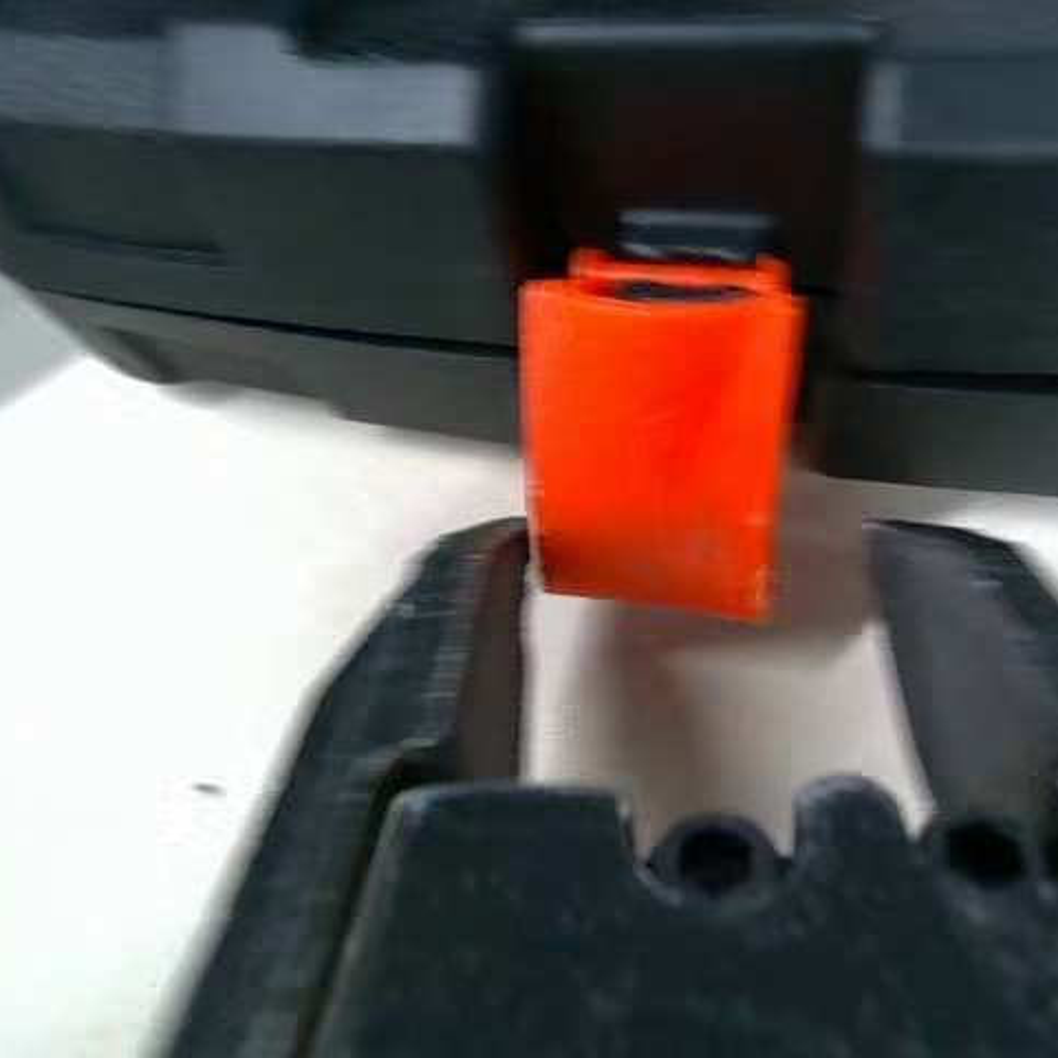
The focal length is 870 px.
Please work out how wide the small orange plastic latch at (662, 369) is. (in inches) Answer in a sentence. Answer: A grasp on the small orange plastic latch at (662, 369) requires a jaw opening of about 1.2 inches.
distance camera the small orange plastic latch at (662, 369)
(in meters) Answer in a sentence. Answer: In camera coordinates, the small orange plastic latch at (662, 369) has a depth of 0.091 meters.
